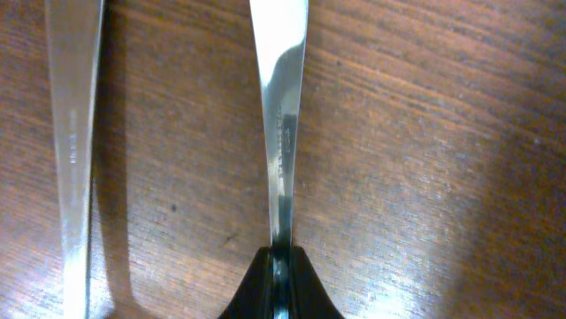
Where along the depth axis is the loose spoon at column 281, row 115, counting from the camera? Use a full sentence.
The estimated depth of the loose spoon at column 281, row 115 from the camera is 98 mm.
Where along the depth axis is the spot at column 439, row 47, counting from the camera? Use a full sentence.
The estimated depth of the spot at column 439, row 47 from the camera is 96 mm.
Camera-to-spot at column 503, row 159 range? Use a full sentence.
From where the picture was taken, the spot at column 503, row 159 is about 98 mm away.
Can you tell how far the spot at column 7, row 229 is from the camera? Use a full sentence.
The spot at column 7, row 229 has a depth from the camera of 109 mm.
